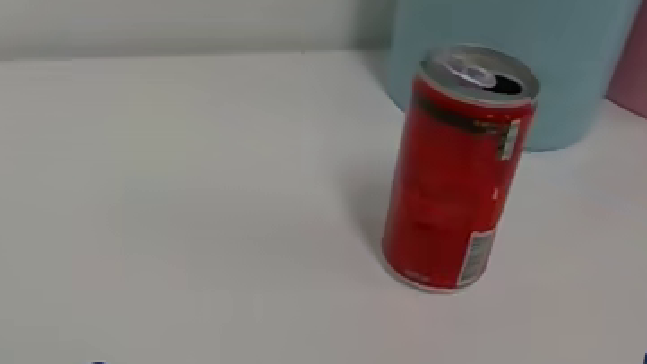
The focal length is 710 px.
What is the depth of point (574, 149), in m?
0.46
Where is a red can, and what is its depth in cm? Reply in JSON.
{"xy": [466, 126], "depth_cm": 27.4}
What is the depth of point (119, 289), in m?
0.30
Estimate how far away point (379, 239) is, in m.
0.35
